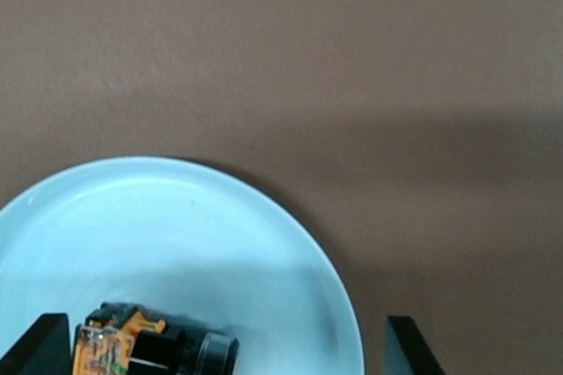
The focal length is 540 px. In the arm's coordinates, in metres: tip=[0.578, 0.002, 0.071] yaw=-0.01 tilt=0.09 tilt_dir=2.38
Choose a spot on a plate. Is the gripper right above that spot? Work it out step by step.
Plate: pixel (171, 236)
Going straight down, the gripper lands at: (248, 276)
Error right in the image ≈ -0.034 m
Error up in the image ≈ 0.019 m
Image right, in the arm's axes = (cos(yaw), sin(yaw)) = (cos(-0.01), sin(-0.01)) = (1.000, -0.010)
Image up, in the arm's axes = (-sin(yaw), cos(yaw)) = (0.010, 1.000)
Move = error right × image right + error up × image up = -0.034 × (1.000, -0.010) + 0.019 × (0.010, 1.000) = (-0.034, 0.019) m
Target = tip + move = (0.578, 0.002) + (-0.034, 0.019) = (0.544, 0.021) m
Length of the move = √((-0.034)² + 0.019²) = 0.039 m
Lined up (within 0.02 m)? 0.039 ≥ 0.02, so no
